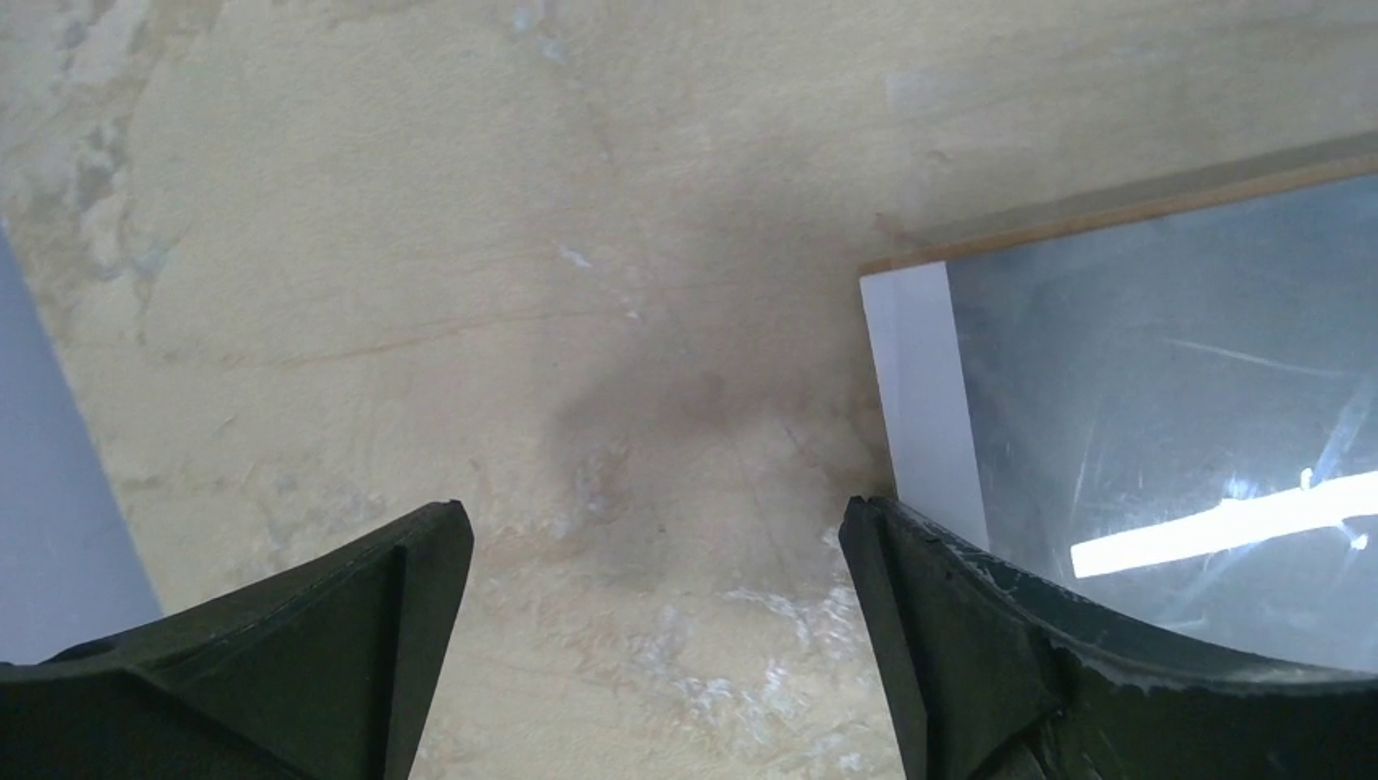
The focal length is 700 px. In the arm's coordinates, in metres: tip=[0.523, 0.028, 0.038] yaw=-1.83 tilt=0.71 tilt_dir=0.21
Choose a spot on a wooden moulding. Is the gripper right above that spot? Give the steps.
Wooden moulding: at (1294, 169)
Going straight down, the gripper lands at: (695, 487)
Error right in the image ~ 0.106 m
Error up in the image ~ 0.068 m
Image right, in the arm's axes = (cos(yaw), sin(yaw)) = (cos(-1.83), sin(-1.83)) = (-0.256, -0.967)
Image up, in the arm's axes = (-sin(yaw), cos(yaw)) = (0.967, -0.256)
Move = error right * image right + error up * image up = 0.106 * (-0.256, -0.967) + 0.068 * (0.967, -0.256) = (0.039, -0.120) m
Target = tip + move = (0.523, 0.028) + (0.039, -0.120) = (0.562, -0.092) m
Distance to move = sqrt(0.039**2 + (-0.120)**2) = 0.126 m
Lined up (within 0.02 m)? 0.126 >= 0.02, so no
